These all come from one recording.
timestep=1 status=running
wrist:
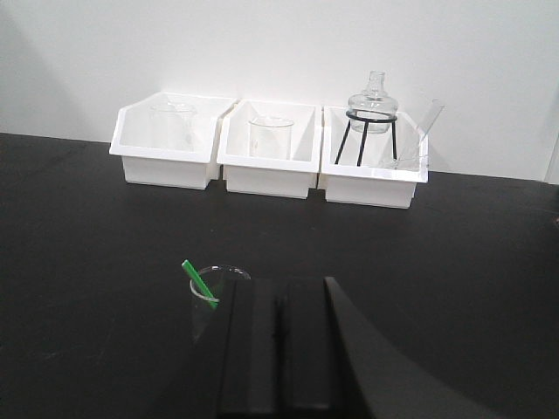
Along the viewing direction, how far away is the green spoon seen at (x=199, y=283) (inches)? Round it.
13 inches
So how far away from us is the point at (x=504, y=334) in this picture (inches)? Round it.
16 inches
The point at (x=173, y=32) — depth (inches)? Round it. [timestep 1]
31 inches
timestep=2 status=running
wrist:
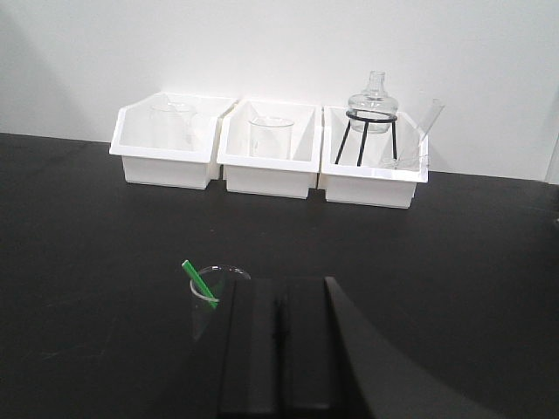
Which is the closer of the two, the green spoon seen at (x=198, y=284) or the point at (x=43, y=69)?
The green spoon seen at (x=198, y=284)
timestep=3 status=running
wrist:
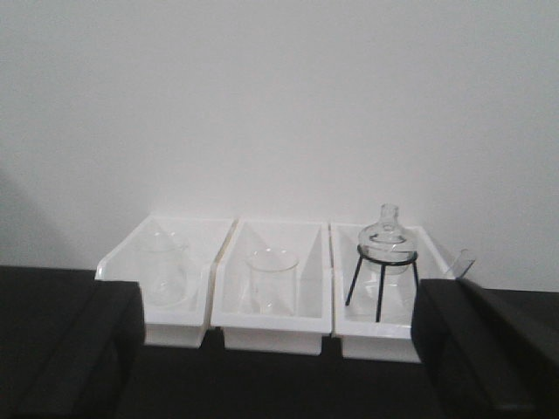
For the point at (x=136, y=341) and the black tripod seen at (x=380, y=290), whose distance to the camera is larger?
The black tripod seen at (x=380, y=290)
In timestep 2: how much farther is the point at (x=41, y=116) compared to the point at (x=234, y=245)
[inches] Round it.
14 inches
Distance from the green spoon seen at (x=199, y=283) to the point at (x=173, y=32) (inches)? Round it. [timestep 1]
24 inches
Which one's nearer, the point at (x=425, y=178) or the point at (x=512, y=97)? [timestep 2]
The point at (x=425, y=178)
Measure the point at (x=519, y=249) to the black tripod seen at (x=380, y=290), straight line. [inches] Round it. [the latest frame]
13 inches
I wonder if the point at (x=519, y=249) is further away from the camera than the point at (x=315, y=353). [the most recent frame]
Yep
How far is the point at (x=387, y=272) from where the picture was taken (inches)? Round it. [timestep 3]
22 inches
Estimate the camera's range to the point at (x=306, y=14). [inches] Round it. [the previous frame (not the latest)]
30 inches
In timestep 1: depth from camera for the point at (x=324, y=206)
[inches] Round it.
25 inches
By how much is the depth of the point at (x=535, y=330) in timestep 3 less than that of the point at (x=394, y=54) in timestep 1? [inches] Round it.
27 inches
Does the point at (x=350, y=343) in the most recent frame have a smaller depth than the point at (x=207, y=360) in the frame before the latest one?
Nope
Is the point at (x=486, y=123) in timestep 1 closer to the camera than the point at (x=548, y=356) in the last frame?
Nope
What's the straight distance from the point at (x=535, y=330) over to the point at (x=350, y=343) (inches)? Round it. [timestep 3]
20 inches
